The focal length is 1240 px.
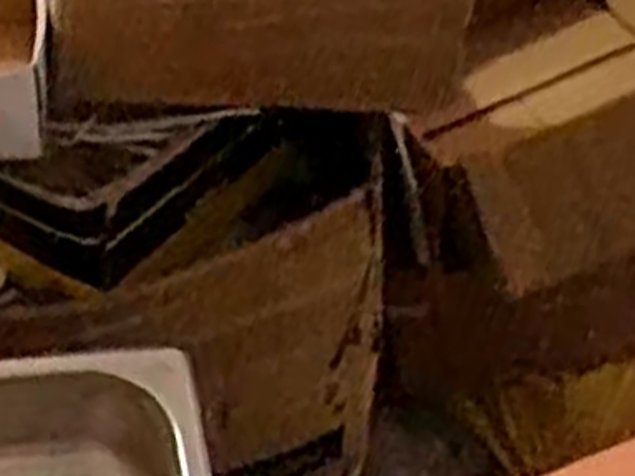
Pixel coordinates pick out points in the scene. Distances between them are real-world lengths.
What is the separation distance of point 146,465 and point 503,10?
2.098ft

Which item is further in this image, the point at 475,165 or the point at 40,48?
the point at 475,165

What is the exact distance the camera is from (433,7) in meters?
0.754

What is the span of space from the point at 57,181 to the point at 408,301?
0.317m

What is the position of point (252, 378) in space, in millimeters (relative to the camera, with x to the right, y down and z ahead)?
(-45, 96, 856)

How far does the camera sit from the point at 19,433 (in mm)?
662

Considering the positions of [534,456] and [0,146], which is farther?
[534,456]

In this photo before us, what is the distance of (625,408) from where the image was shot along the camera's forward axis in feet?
3.480

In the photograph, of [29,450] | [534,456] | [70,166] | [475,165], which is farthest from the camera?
[534,456]

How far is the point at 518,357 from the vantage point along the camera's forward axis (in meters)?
1.005

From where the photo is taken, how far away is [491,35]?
46.47 inches

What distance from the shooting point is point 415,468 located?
1.029m

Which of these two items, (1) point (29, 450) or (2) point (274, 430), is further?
(2) point (274, 430)

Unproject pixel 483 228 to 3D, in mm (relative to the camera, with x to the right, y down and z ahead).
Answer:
(117, -8, 924)

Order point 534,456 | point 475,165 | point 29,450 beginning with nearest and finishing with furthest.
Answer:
point 29,450 < point 475,165 < point 534,456

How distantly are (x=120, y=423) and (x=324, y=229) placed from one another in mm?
178

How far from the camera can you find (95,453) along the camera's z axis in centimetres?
65.6

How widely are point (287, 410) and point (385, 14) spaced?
11.52 inches

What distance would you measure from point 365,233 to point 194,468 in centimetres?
21.8

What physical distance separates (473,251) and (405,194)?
0.081m

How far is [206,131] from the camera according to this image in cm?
73.2

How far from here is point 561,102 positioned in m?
1.090

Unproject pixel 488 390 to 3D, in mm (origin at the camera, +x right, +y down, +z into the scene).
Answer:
(131, 119, 1019)
